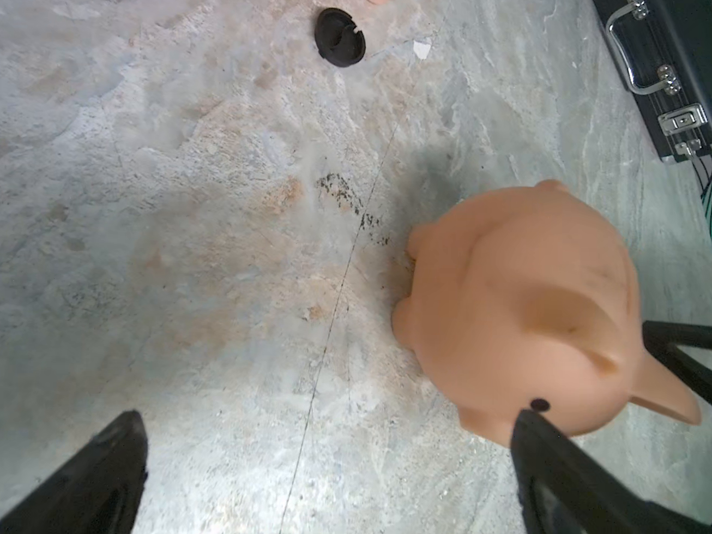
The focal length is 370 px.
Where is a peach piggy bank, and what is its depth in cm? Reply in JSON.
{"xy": [518, 318], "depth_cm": 14.8}
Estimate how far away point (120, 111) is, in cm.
16.7
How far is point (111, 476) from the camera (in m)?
0.077
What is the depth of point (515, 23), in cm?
36.0
